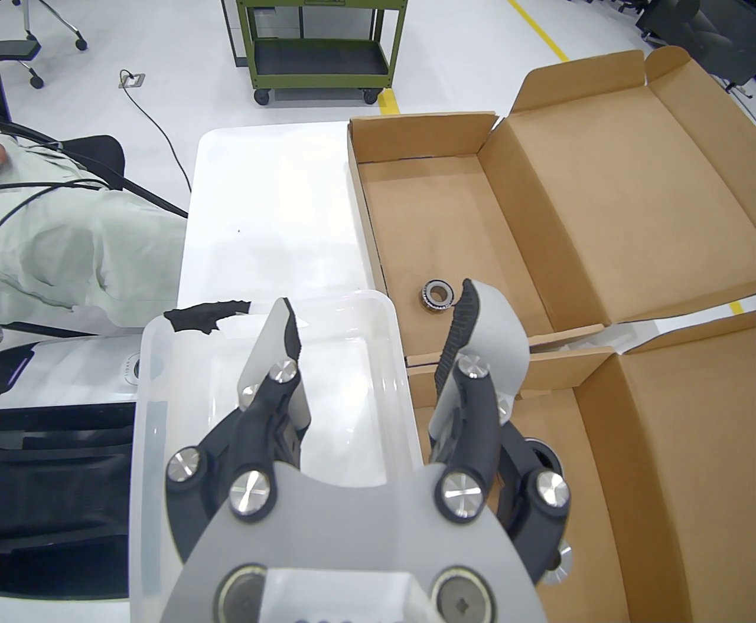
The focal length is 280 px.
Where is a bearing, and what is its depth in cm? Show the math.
Pixel: (436, 292)
Opposite edges: (437, 279), (437, 312)
Size in pixels = 312 - 279 = 33 px
True size ≈ 3.9 cm
Distance from the camera = focal length × true size / size in pixels = 280 × 3.9 / 33 = 33.1 cm
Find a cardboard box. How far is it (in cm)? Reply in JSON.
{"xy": [460, 213], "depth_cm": 38.4}
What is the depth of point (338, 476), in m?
0.263
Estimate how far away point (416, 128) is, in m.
0.374
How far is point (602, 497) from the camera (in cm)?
25.8
